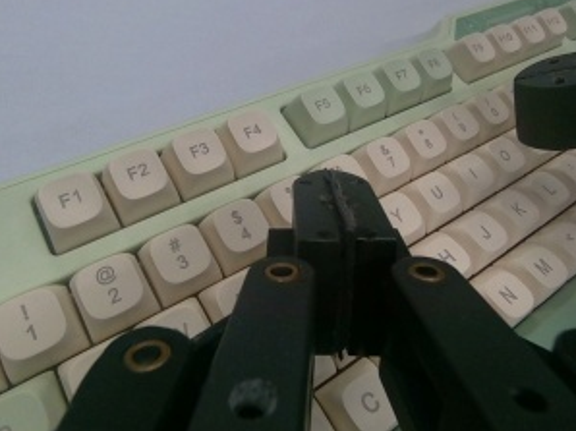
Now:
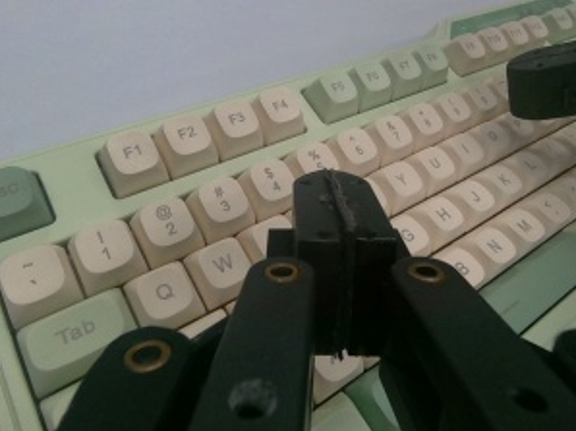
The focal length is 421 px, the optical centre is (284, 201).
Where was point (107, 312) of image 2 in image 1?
[27, 410]
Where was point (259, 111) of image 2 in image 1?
[227, 139]
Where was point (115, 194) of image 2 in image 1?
[52, 248]
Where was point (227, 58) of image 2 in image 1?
[203, 67]
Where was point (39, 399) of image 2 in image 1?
out of view
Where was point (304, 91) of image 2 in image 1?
[284, 109]
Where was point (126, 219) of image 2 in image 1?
[64, 282]
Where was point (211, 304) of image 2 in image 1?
hidden
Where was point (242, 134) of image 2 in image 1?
[206, 169]
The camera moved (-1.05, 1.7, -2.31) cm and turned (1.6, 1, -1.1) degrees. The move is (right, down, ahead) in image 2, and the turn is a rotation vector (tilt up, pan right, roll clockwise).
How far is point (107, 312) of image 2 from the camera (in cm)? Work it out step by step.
Match in image 1: (27, 410)
Lens distortion: small
Without the rotation = (27, 410) rotated by (-1.6, -1, 1.1) degrees = (9, 422)
Disparity in y = 422 − 312 = 110 px
Pixels from centre = 422 − 201 = 221 px
Depth = (focal length × move down − pixels from centre × move ahead) / disparity = (421 × 1.7 − 221 × (-2.31)) / 110 = (715.7 − (-510.51)) / 110 = 1226.21 / 110 = 11.1 cm
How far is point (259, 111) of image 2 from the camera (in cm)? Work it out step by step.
Match in image 1: (227, 139)
Lens distortion: small
Without the rotation = (227, 139) rotated by (-1.6, -1, 1.1) degrees = (221, 150)
Disparity in y = 150 − 111 = 39 px
Pixels from centre = 150 − 201 = -51 px
Depth = (focal length × move down − pixels from centre × move ahead) / disparity = (421 × 1.7 − (-51) × (-2.31)) / 39 = (715.7 − 117.81) / 39 = 597.89 / 39 = 15.3 cm
